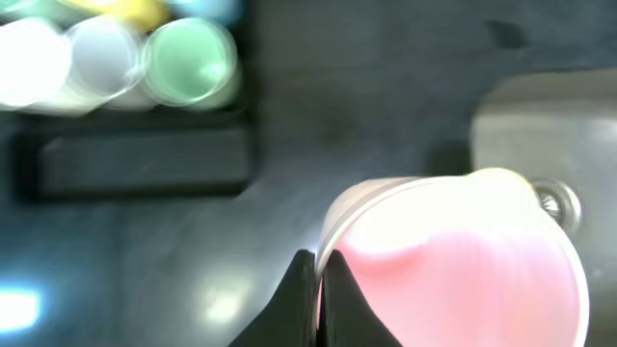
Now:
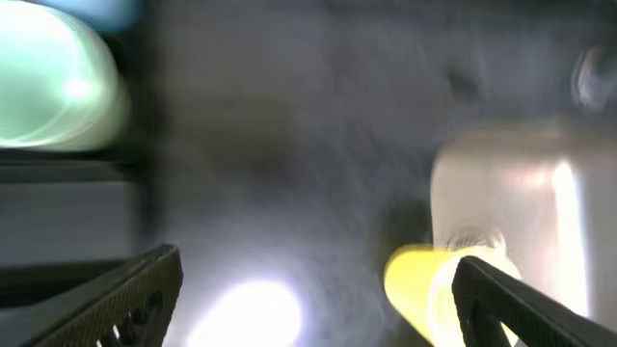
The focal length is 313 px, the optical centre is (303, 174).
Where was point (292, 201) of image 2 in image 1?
[354, 142]
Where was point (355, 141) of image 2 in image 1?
[404, 94]
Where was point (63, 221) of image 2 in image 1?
[206, 155]
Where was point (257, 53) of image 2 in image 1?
[325, 32]
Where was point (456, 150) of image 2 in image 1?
[499, 97]
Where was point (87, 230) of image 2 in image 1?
[220, 161]
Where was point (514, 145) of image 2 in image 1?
[563, 89]
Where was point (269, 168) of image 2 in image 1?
[336, 117]
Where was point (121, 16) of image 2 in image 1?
[233, 18]
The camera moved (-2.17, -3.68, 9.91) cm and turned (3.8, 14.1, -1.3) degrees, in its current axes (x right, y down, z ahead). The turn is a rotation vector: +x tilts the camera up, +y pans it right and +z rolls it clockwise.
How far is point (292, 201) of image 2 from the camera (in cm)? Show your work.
Same point in image 1: (354, 142)
Lens distortion: small
Corrected for the turn = (354, 142) rotated by (-3.8, -14.1, 1.3) degrees = (277, 163)
Parallax in y = 163 − 201 = -38 px
Pixels from centre = 163 − 174 = -11 px
Depth = (focal length × move down − pixels from centre × move ahead) ÷ parallax = (313 × (-3.68) − (-11) × 9.91) ÷ (-38) = (-1151.84 − (-109.01)) ÷ (-38) = -1042.83 ÷ (-38) = 27.4 cm
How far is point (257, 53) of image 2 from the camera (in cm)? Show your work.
Same point in image 1: (325, 32)
Lens distortion: small
Corrected for the turn = (325, 32) rotated by (-3.8, -14.1, 1.3) degrees = (251, 55)
Parallax in x = 251 − 257 = -6 px, too small to triangulate
Estimated depth ≈ 28.3 cm
